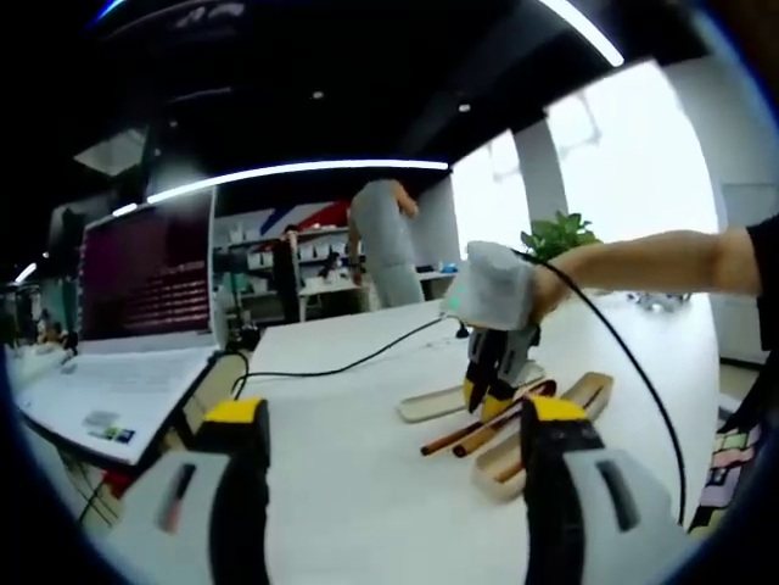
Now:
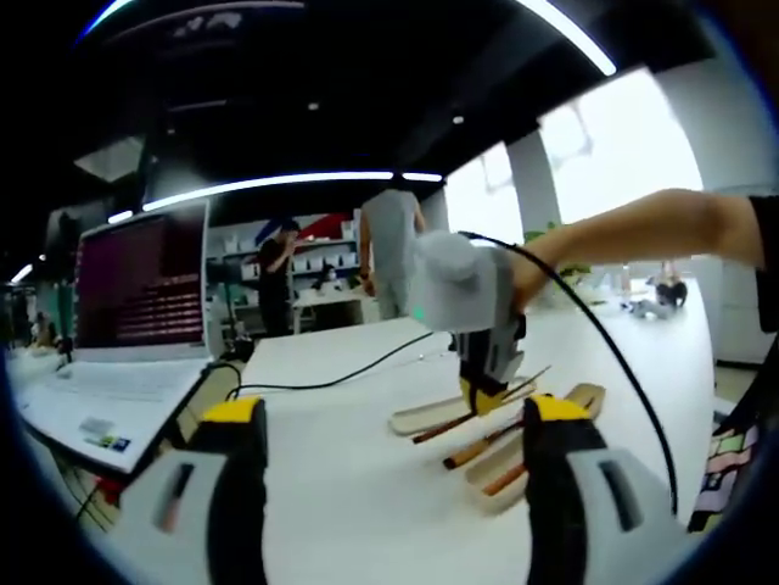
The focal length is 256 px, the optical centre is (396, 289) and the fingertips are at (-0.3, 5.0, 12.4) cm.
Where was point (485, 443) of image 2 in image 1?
[492, 430]
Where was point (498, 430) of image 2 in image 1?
[506, 416]
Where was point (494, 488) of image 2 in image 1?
[506, 475]
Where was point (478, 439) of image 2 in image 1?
[487, 426]
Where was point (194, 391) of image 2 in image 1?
[200, 380]
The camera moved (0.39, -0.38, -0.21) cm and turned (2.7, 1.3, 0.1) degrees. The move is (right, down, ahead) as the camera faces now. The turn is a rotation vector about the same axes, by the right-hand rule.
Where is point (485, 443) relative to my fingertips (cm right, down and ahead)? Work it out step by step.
Same point in image 1: (492, 430)
Lens distortion: too large to triangulate
Estimated depth ~ 24.1 cm
Right of the camera ~ 10.1 cm
Down from the camera ~ 17.5 cm
Offset = (right, down, depth) - fingertips = (10.1, 17.5, 24.1) - (-0.3, 5.0, 12.4) = (10.4, 12.5, 11.7) cm
Is that point where the fingertips would close? no
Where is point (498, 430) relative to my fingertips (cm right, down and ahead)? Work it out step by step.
Same point in image 1: (506, 416)
Lens distortion: too large to triangulate
Estimated depth ~ 26.5 cm
Right of the camera ~ 12.6 cm
Down from the camera ~ 17.5 cm
Offset = (right, down, depth) - fingertips = (12.6, 17.5, 26.5) - (-0.3, 5.0, 12.4) = (12.9, 12.5, 14.1) cm
Is that point where the fingertips would close? no
